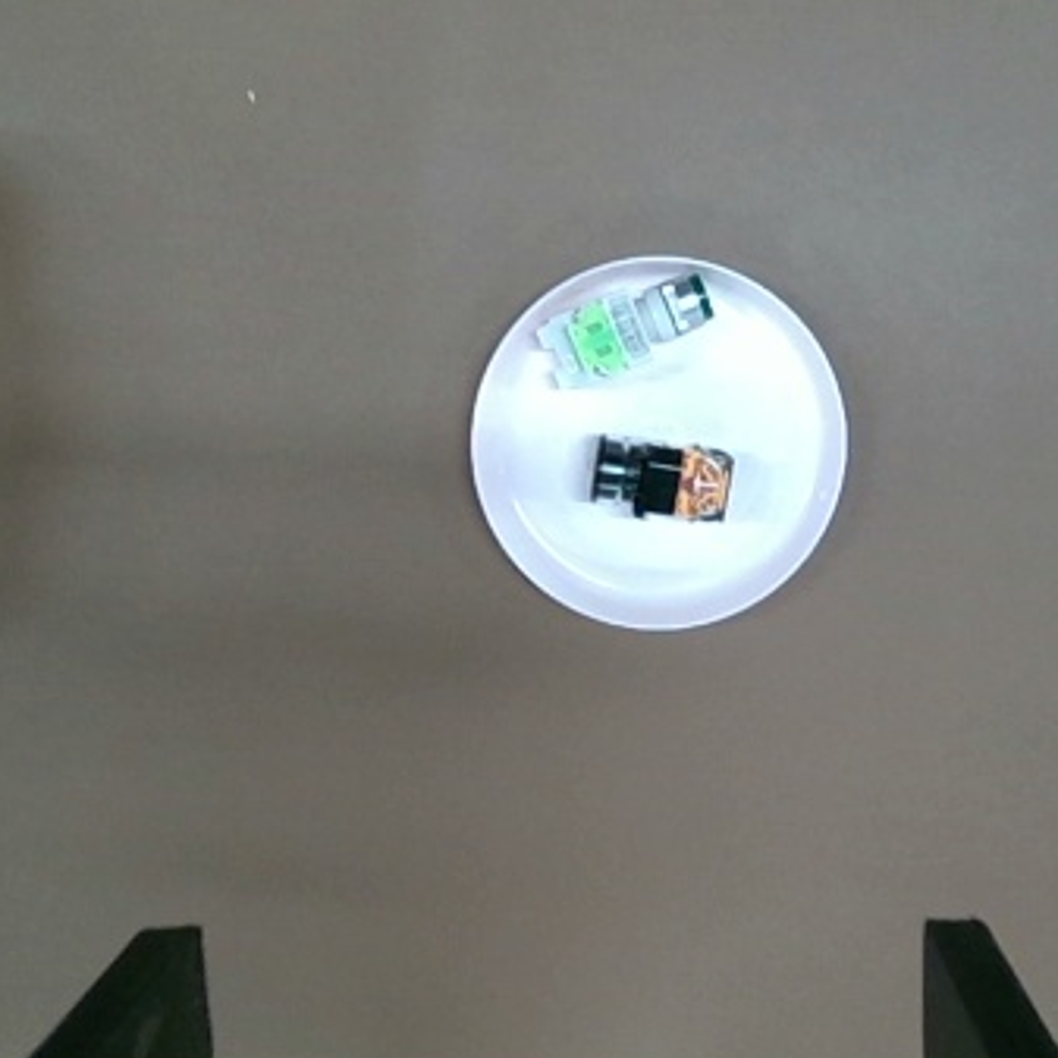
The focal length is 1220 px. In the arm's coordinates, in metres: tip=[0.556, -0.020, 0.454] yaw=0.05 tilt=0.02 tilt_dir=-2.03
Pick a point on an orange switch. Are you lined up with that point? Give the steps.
Orange switch: at (657, 478)
Going straight down, the gripper lands at: (624, 503)
Error right in the picture ≈ 0.017 m
Error up in the picture ≈ 0.013 m
Picture right, in the arm's axes = (cos(yaw), sin(yaw)) = (cos(0.05), sin(0.05)) = (0.999, 0.050)
Picture up, in the arm's axes = (-sin(yaw), cos(yaw)) = (-0.050, 0.999)
Move = error right × picture right + error up × picture up = 0.017 × (0.999, 0.050) + 0.013 × (-0.050, 0.999) = (0.016, 0.014) m
New position = tip + move = (0.556, -0.020) + (0.016, 0.014) = (0.572, -0.006) m
Length of the move = √(0.016² + 0.014²) = 0.021 m
Lined up (within 0.02 m)? 0.021 ≥ 0.02, so no
